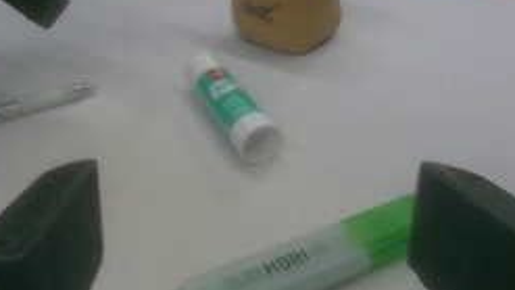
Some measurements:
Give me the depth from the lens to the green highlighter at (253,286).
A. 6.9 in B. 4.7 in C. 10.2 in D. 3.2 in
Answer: A
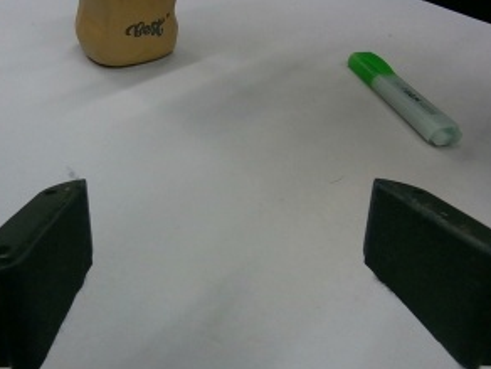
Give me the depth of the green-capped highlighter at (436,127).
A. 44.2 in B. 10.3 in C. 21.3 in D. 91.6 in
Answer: B
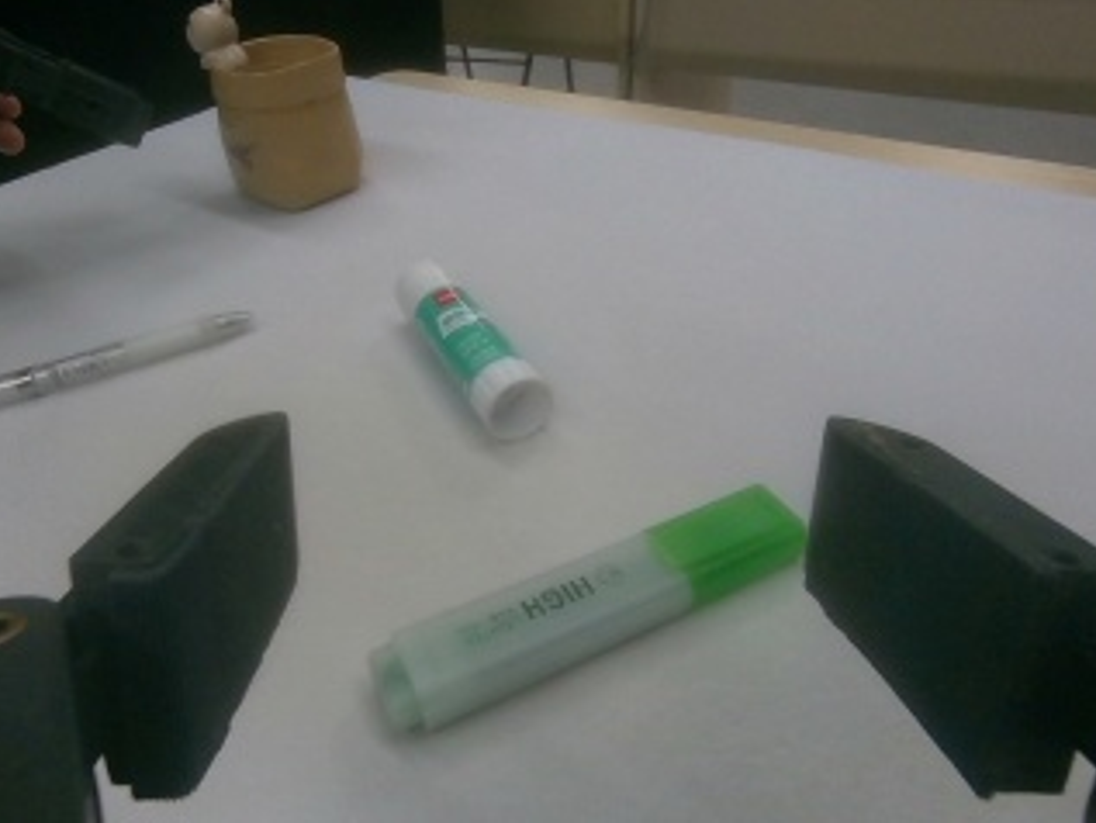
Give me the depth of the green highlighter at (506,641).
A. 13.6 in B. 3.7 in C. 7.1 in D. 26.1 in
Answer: C
